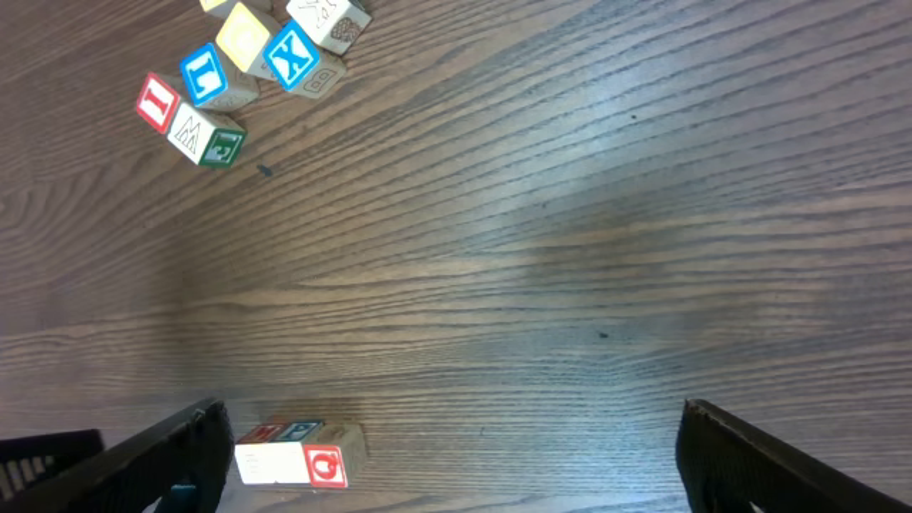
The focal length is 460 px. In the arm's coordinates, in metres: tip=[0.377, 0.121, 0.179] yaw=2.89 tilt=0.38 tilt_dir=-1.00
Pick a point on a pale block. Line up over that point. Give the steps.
Pale block: pixel (248, 30)
Spot straight below the gripper: (544, 262)
Error right in the image ≈ -0.175 m
Error up in the image ≈ 0.134 m
Image right, in the arm's axes = (cos(yaw), sin(yaw)) = (cos(2.89), sin(2.89)) = (-0.969, 0.249)
Image up, in the arm's axes = (-sin(yaw), cos(yaw)) = (-0.249, -0.969)
Move = error right · image right + error up · image up = -0.175 · (-0.969, 0.249) + 0.134 · (-0.249, -0.969) = (0.136, -0.173) m
Goal = tip + move = (0.377, 0.121) + (0.136, -0.173) = (0.513, -0.052) m
Distance to move = √(0.136² + (-0.173)²) = 0.220 m
Lined up before the move (within 0.02 m)? 0.220 ≥ 0.02, so no
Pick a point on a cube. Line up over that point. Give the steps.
Cube: pixel (308, 70)
Spot straight below the gripper: (544, 262)
Error right in the image ≈ -0.134 m
Error up in the image ≈ 0.109 m
Image right, in the arm's axes = (cos(yaw), sin(yaw)) = (cos(2.89), sin(2.89)) = (-0.969, 0.249)
Image up, in the arm's axes = (-sin(yaw), cos(yaw)) = (-0.249, -0.969)
Move = error right · image right + error up · image up = -0.134 · (-0.969, 0.249) + 0.109 · (-0.249, -0.969) = (0.103, -0.139) m
Goal = tip + move = (0.377, 0.121) + (0.103, -0.139) = (0.480, -0.018) m
Distance to move = √(0.103² + (-0.139)²) = 0.173 m
Lined up before the move (within 0.02 m)? 0.173 ≥ 0.02, so no
